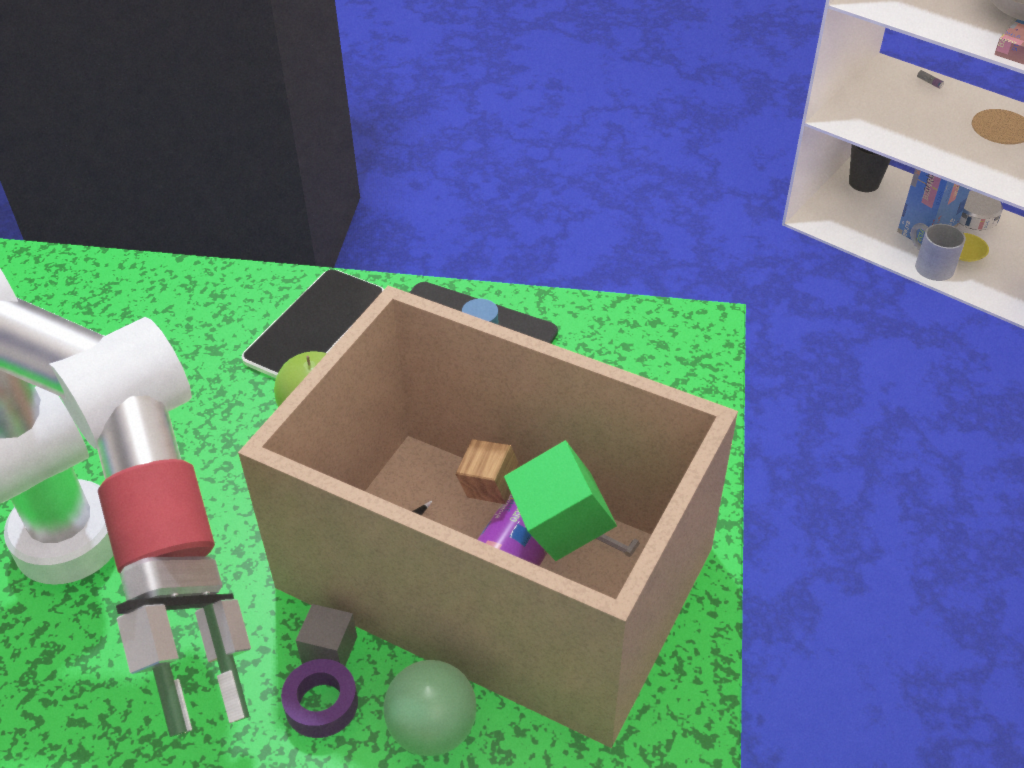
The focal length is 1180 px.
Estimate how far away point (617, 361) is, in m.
1.133
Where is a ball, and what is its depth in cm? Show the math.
Pixel: (430, 708)
Opposite edges: (430, 660), (430, 755)
Apparent size = 755 - 660 = 95 px
Real size: about 6.5 cm
Distance = focal length * real size / apparent size = 1180 * 6.5 / 95 = 80.7 cm
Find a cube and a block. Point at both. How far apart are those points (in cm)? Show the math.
Cube: pixel (559, 501), depth: about 86.8 cm
Block: pixel (487, 471), depth: about 93.5 cm
Offset across the image: about 5.7 cm
Depth offset = 93.5 - 86.8 = 6.7 cm
Straight-line distance = sqrt(offset across the image^2 + depth offset^2) = sqrt(5.7^2 + 6.7^2) = 8.8 cm
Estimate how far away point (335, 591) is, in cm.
90.9
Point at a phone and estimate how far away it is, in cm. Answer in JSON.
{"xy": [312, 321], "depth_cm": 116.4}
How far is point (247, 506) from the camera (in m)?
1.017
